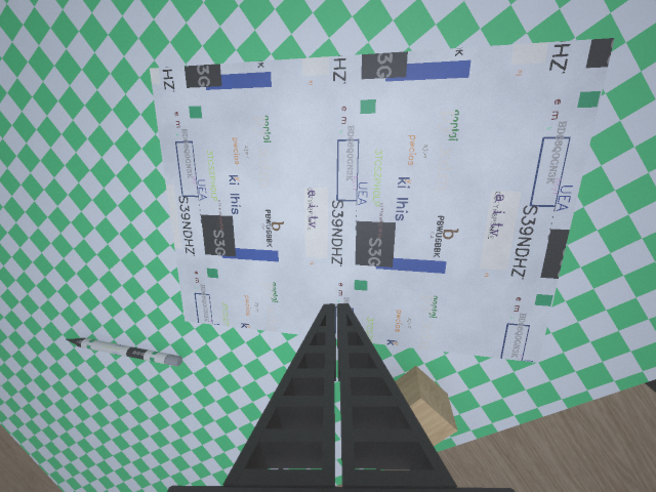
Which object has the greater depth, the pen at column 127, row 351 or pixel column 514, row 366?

pen at column 127, row 351

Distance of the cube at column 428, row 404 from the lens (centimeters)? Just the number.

20.2

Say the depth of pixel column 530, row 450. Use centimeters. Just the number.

96.8

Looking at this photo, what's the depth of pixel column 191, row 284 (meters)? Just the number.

0.256

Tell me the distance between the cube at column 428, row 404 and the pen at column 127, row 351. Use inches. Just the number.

11.0

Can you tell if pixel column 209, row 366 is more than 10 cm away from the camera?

yes

